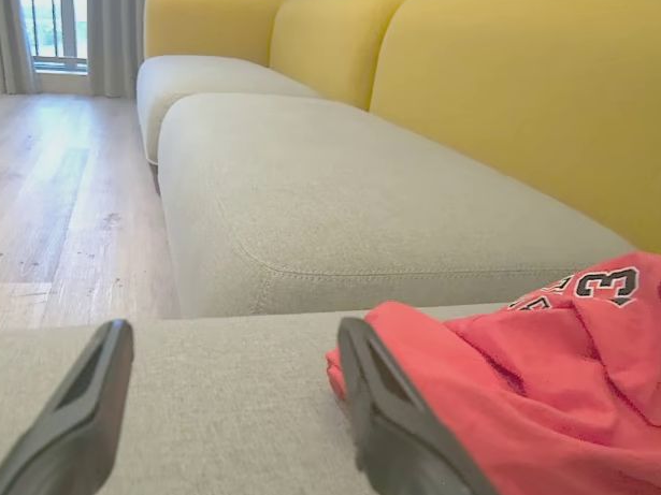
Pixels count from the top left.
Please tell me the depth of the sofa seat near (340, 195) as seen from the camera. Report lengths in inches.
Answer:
27.4 in
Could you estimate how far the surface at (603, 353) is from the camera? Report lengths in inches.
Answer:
9.9 in
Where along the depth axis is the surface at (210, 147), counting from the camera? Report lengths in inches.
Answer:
36.4 in
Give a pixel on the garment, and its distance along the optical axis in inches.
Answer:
(619, 421), 9.1 in
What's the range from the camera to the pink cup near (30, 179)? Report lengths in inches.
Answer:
Not in this picture
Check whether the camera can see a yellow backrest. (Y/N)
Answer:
Y
